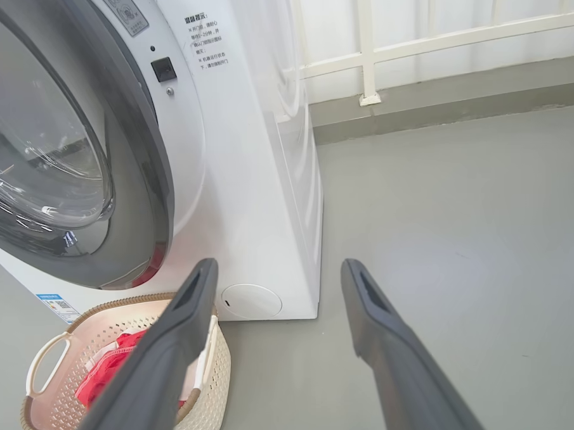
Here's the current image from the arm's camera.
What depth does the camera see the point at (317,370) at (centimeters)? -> 47.3cm
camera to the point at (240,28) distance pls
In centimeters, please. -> 27.4cm
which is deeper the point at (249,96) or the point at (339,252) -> The point at (339,252)
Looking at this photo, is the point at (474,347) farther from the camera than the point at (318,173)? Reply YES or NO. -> NO
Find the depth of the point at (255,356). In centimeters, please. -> 51.2cm
